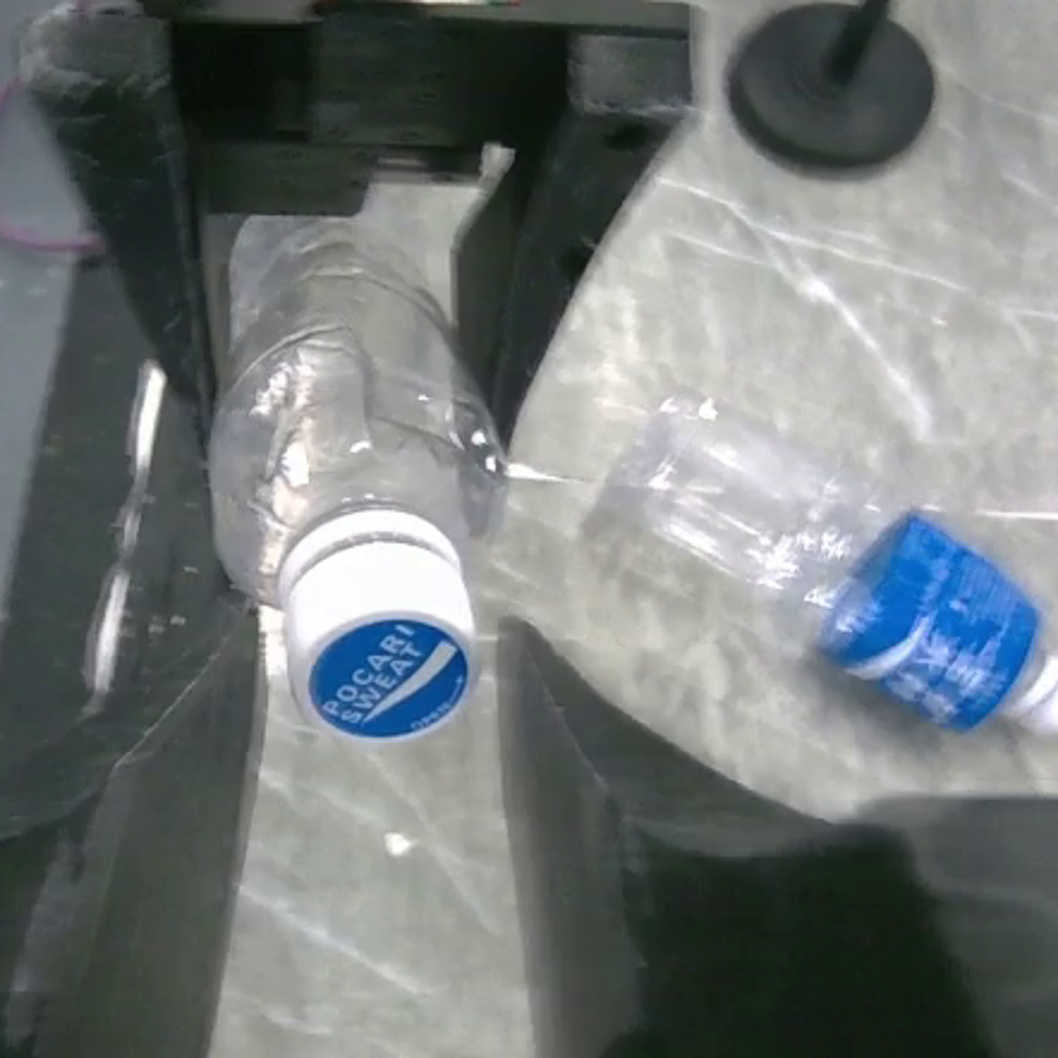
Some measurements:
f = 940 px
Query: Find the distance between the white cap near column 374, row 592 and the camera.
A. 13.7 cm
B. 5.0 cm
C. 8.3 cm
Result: A
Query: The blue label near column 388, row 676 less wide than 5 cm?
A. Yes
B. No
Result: A
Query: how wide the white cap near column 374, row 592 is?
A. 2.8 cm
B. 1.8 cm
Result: A
